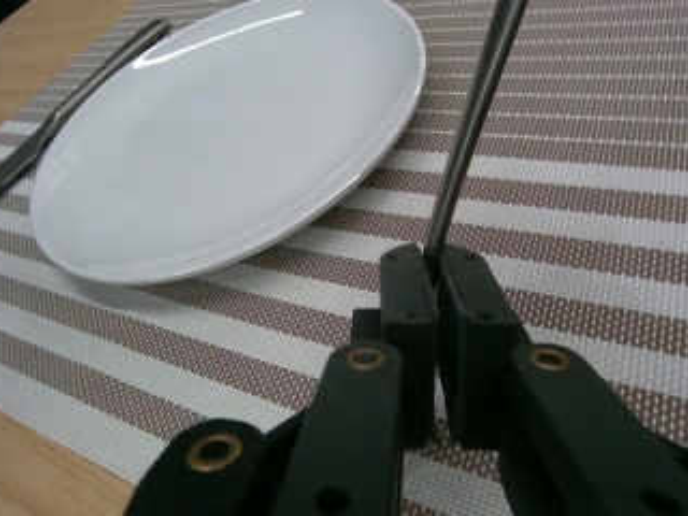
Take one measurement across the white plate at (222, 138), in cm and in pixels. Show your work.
Actual span ~ 19.1 cm
Opposite edges: (36, 242), (418, 30)
Span in pixels = sqrt((418 - 36)**2 + (242 - 30)**2) = 437 px
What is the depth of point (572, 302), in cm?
14.0
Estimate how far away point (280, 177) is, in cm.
20.2
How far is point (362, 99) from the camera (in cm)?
21.4
